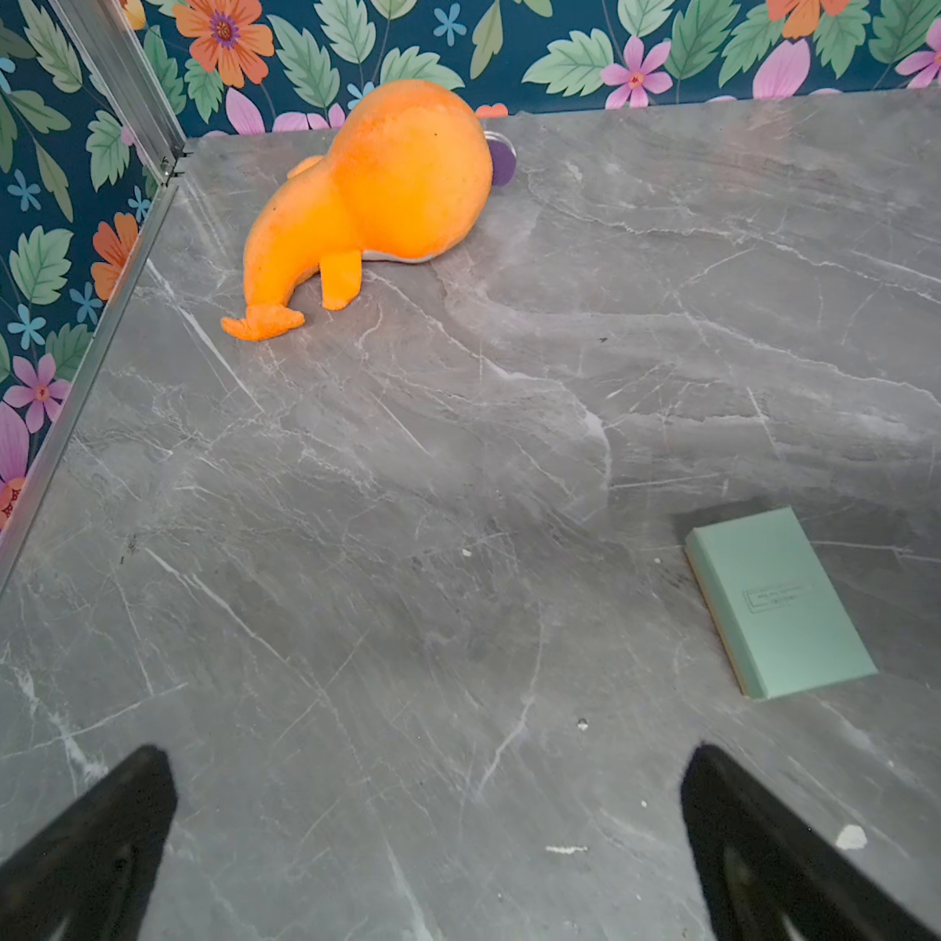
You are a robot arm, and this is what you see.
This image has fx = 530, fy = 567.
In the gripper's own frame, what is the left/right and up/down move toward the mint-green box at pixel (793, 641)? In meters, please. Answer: 0.171 meters right / 0.094 meters down
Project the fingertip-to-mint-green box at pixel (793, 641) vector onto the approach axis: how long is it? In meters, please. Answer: 0.129 meters
